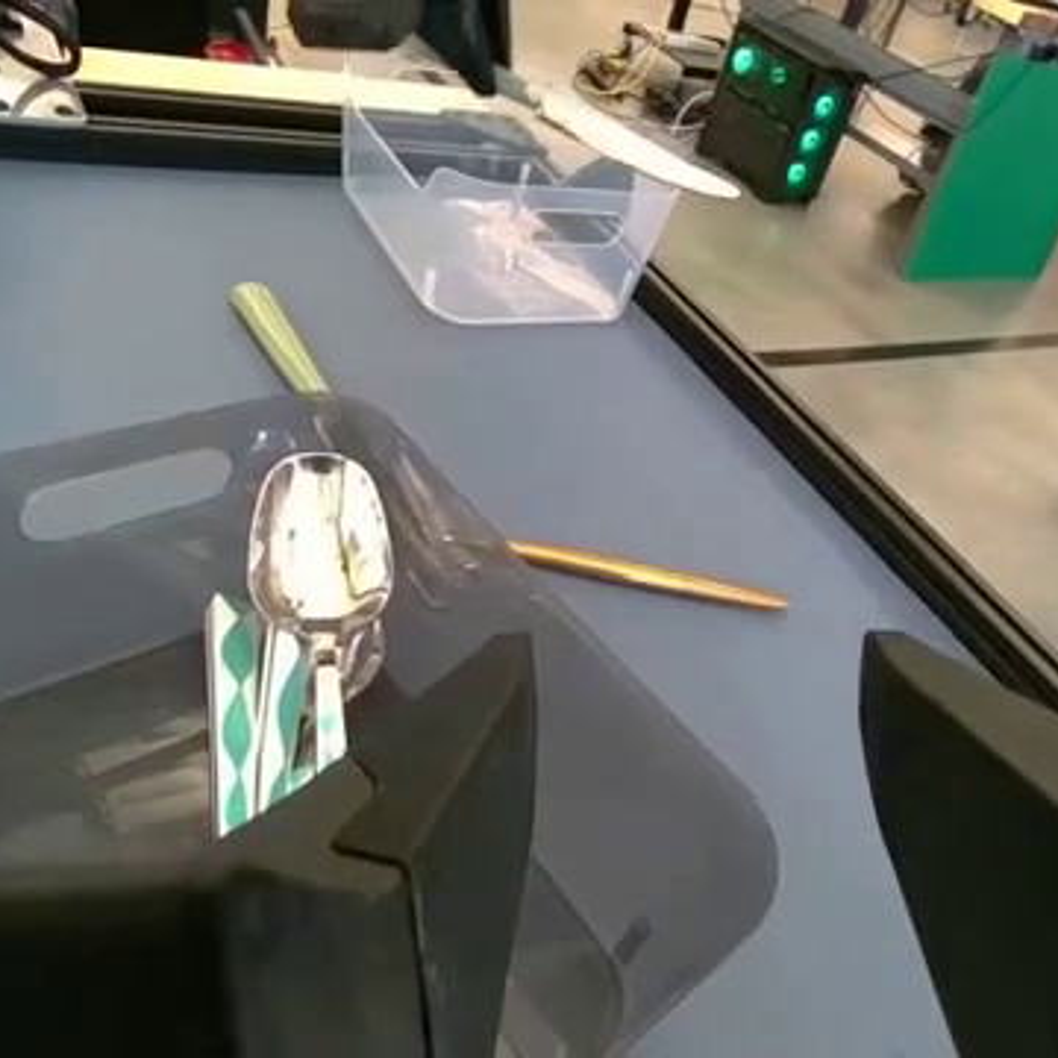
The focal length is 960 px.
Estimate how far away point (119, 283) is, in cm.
44.3
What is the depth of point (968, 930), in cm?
8.1
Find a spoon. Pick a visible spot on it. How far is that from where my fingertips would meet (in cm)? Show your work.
Where the fingertips would meet: pixel (689, 687), depth ≈ 10.9 cm
Spoon: pixel (321, 568), depth ≈ 26.8 cm
Ahead = object depth - fingertip depth = 26.8 - 10.9 = 15.9 cm
Right of the fingertips ≈ -8.8 cm
Down from the fingertips ≈ -0.6 cm
Distance = √(ahead² + right² + down²) = √(15.9² + (-8.8)² + (-0.6)²) = 18.2 cm
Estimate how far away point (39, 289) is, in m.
0.424
